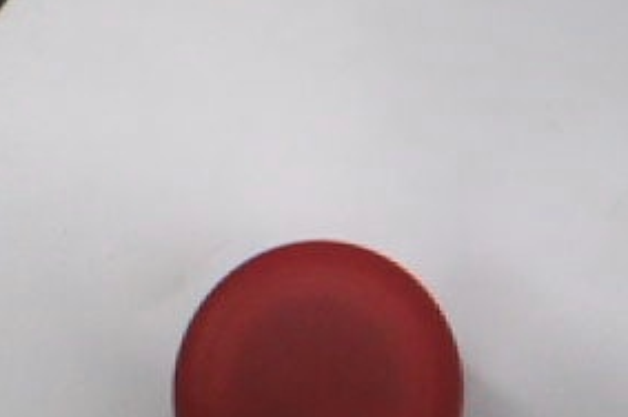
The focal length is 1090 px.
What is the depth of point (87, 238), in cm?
22.7
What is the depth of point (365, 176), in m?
0.232
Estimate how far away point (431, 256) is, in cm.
22.5
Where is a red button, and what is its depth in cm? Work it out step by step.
Location: (318, 378)
Endpoints: (174, 391), (460, 391)
Size in pixels = 460 - 174 = 286 px
Physical size ≈ 3.8 cm
Distance = focal length * physical size / size in pixels = 1090 * 3.8 / 286 = 14.5 cm
